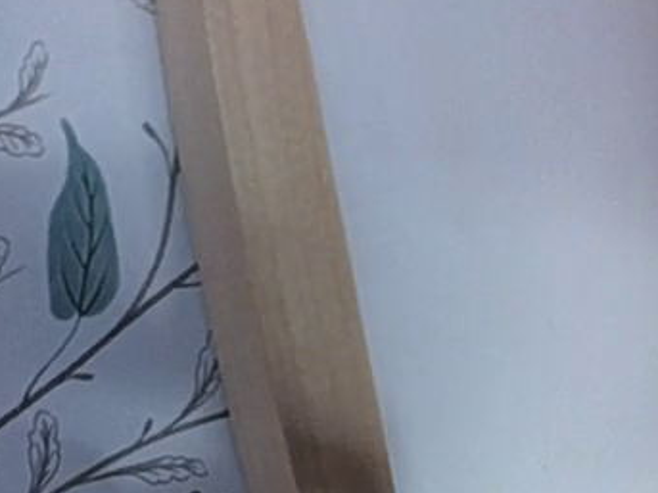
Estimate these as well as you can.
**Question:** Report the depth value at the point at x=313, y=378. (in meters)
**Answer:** around 0.11 meters

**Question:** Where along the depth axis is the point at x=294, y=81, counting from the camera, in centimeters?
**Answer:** around 11 centimeters

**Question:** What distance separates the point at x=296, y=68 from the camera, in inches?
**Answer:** around 4 inches

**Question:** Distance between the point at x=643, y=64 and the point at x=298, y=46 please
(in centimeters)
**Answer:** around 13 centimeters

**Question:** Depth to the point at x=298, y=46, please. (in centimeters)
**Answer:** around 11 centimeters

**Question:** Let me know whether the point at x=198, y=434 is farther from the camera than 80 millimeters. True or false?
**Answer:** true

